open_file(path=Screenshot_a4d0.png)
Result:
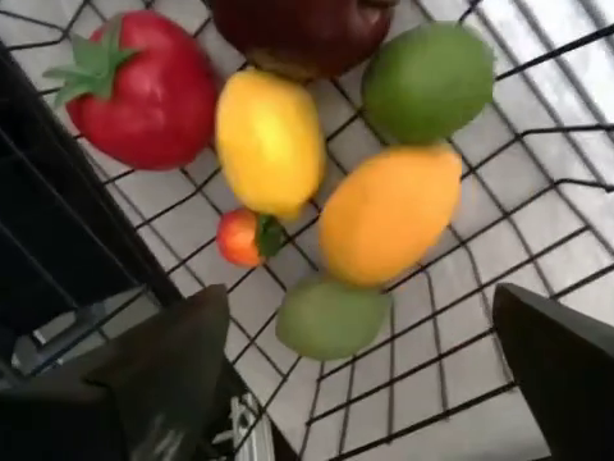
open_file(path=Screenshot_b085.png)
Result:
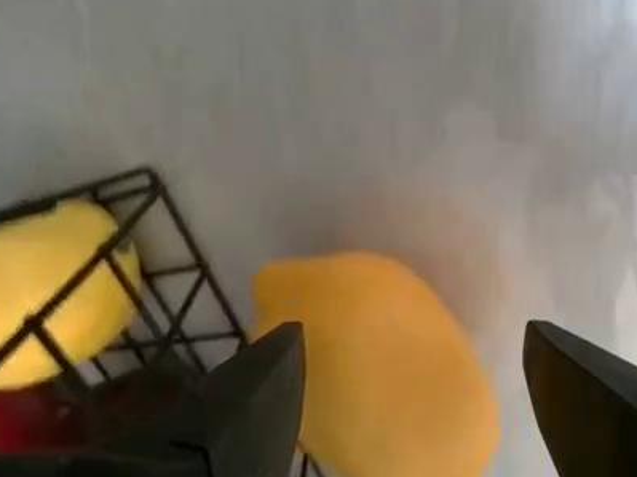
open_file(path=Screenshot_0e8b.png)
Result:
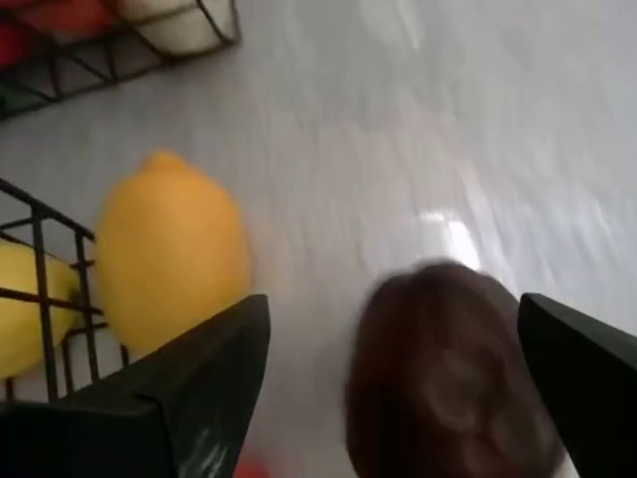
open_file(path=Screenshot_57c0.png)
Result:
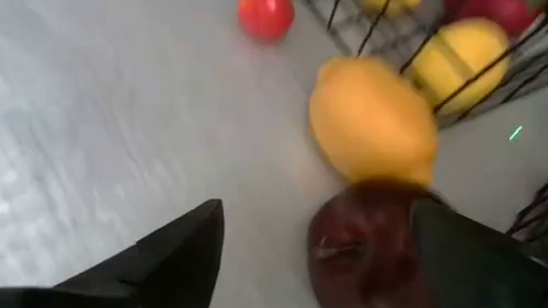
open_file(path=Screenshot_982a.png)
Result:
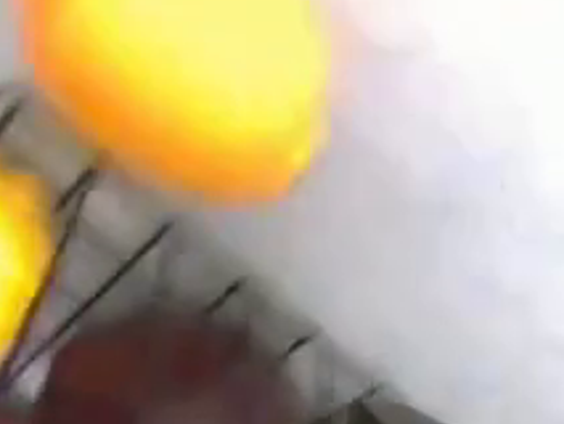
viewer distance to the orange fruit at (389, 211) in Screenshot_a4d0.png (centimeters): 17.0
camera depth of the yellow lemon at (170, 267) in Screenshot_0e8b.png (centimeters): 14.5
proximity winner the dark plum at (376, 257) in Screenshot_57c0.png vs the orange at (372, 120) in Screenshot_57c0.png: dark plum
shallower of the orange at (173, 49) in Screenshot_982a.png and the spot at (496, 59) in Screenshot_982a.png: orange at (173, 49) in Screenshot_982a.png
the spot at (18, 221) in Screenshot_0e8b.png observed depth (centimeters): 19.6
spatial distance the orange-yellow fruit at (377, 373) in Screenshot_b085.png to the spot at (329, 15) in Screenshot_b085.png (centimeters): 8.4
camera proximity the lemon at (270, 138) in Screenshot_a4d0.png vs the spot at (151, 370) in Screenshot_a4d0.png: spot at (151, 370) in Screenshot_a4d0.png
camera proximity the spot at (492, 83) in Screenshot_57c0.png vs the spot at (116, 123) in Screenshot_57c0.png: spot at (116, 123) in Screenshot_57c0.png
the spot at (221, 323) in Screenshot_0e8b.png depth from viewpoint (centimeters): 8.9
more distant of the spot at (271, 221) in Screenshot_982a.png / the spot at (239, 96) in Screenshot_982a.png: spot at (271, 221) in Screenshot_982a.png
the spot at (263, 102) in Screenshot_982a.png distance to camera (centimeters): 19.2
